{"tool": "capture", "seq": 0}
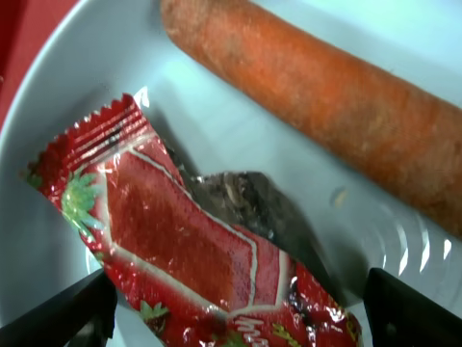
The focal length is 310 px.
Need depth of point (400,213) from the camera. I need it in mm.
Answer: Looking through the camera, point (400,213) is about 94mm away.
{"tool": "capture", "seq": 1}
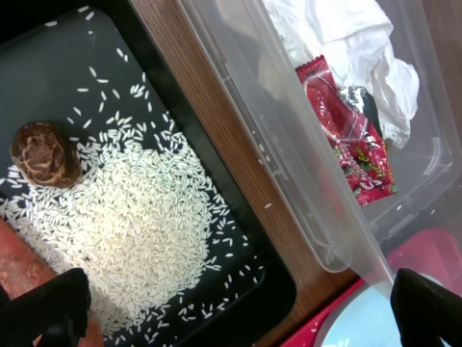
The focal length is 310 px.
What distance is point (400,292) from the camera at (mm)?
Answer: The distance from the camera to point (400,292) comes out to 89mm.
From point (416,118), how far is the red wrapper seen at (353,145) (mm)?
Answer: A straight line from point (416,118) to the red wrapper seen at (353,145) would be 105mm long.
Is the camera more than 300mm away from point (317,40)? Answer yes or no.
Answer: No.
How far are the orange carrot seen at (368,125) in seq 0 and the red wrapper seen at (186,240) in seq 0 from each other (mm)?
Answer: As the crow flies, the orange carrot seen at (368,125) in seq 0 to the red wrapper seen at (186,240) in seq 0 is 51mm.
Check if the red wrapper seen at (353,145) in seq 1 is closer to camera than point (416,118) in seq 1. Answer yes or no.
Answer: Yes.
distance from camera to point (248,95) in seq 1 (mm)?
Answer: The distance from the camera to point (248,95) in seq 1 comes out to 232mm.
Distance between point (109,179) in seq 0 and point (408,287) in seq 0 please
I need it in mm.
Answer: Point (109,179) in seq 0 and point (408,287) in seq 0 sit about 80mm from each other.
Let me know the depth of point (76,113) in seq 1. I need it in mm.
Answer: Point (76,113) in seq 1 lies at roughly 210mm from the camera.
